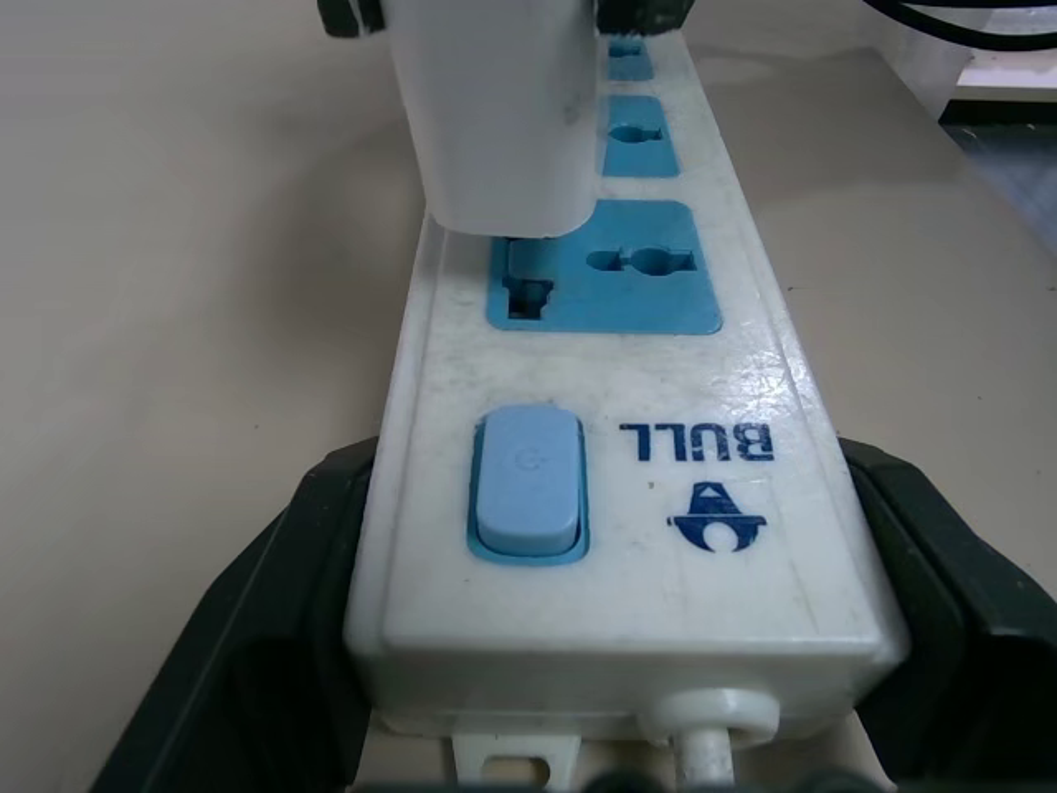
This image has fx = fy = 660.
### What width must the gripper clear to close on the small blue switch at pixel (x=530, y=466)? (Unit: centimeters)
~1.1cm.

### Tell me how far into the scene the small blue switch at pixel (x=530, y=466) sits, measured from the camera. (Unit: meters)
~0.073m.

